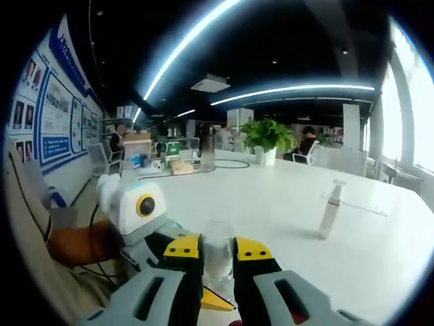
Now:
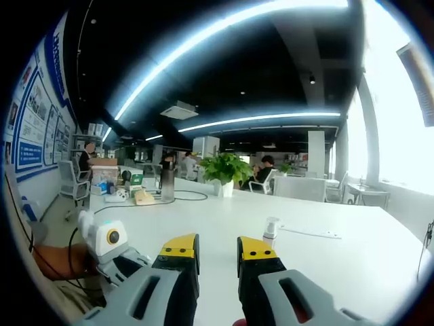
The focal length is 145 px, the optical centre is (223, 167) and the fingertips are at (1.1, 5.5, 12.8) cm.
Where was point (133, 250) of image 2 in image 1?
[174, 223]
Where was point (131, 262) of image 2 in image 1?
[169, 240]
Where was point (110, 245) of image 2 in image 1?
[142, 218]
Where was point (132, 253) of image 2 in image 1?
[172, 228]
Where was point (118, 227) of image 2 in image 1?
[153, 192]
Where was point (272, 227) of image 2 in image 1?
[339, 191]
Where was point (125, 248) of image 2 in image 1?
[162, 221]
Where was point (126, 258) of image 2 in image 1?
[163, 235]
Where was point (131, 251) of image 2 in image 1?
[170, 225]
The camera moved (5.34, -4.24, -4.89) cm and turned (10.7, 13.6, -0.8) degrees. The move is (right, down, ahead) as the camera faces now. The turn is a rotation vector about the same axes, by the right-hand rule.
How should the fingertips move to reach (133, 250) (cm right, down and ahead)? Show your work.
Match in image 1: (174, 223)
Lens distortion: too large to triangulate
Depth by eye ≈ 19.5 cm
Right of the camera ≈ -16.3 cm
Down from the camera ≈ 15.1 cm
Offset = (right, down, depth) − fingertips = (-16.3, 15.1, 19.5) − (1.1, 5.5, 12.8) = (-17.4, 9.6, 6.7) cm
If I closed now, would that point be between the fingertips? no
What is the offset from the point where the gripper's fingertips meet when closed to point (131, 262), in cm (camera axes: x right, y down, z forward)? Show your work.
Match in image 1: (169, 240)
Lens distortion: too large to triangulate
Depth by eye ≈ 16.4 cm
Right of the camera ≈ -15.3 cm
Down from the camera ≈ 15.7 cm
Offset = (right, down, depth) − fingertips = (-15.3, 15.7, 16.4) − (1.1, 5.5, 12.8) = (-16.4, 10.2, 3.6) cm
If I closed now, would that point be between the fingertips? no
